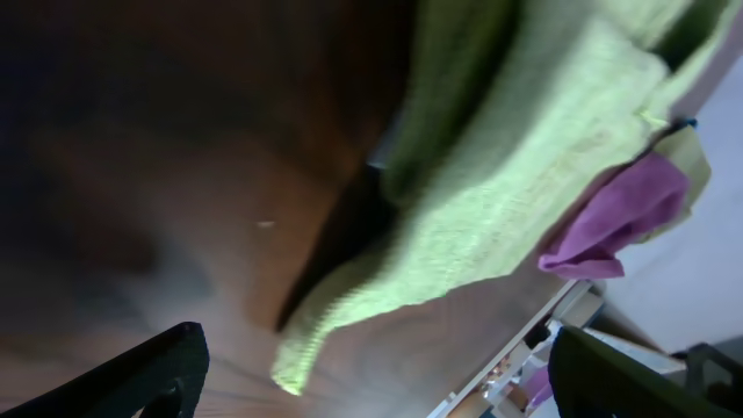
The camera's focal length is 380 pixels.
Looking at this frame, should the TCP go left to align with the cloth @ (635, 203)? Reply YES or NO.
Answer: NO.
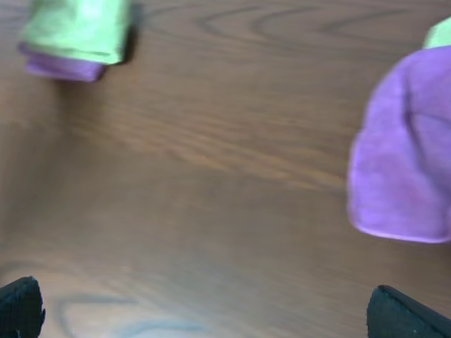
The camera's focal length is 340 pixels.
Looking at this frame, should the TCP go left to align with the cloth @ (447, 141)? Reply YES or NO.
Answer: NO.
